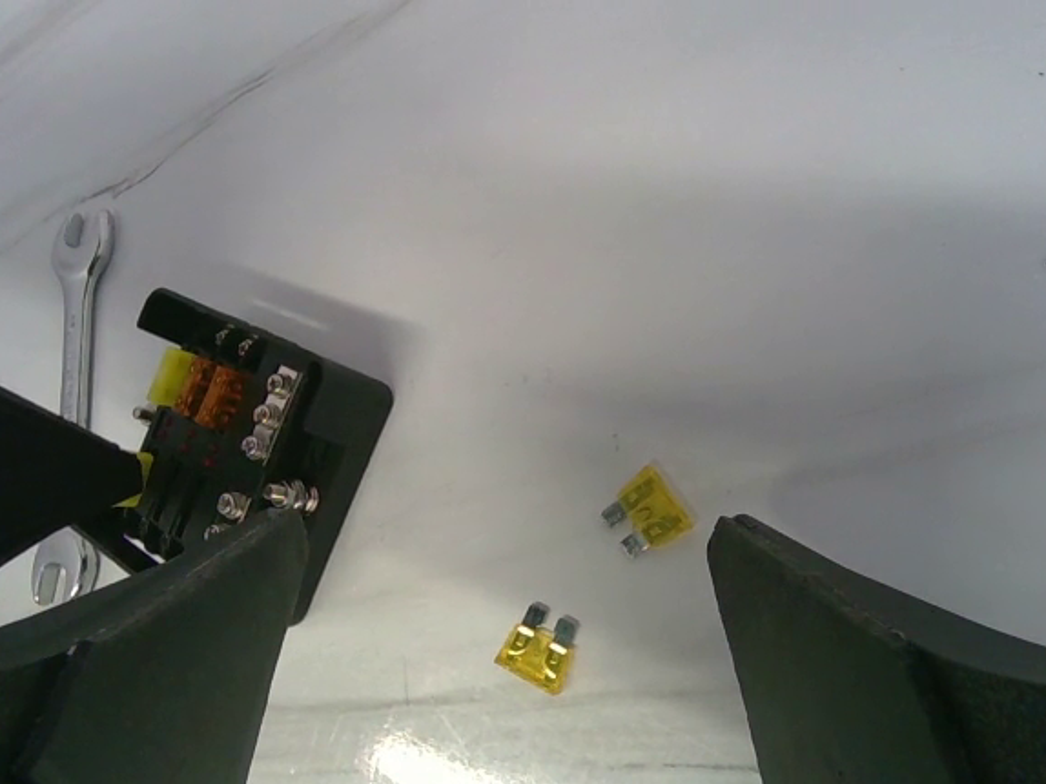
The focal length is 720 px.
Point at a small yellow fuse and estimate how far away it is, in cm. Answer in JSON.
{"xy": [538, 655], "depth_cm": 19.1}
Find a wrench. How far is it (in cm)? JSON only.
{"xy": [68, 557], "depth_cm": 28.1}
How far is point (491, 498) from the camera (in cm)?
20.6
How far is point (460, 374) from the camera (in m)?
0.22
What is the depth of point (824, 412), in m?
0.17
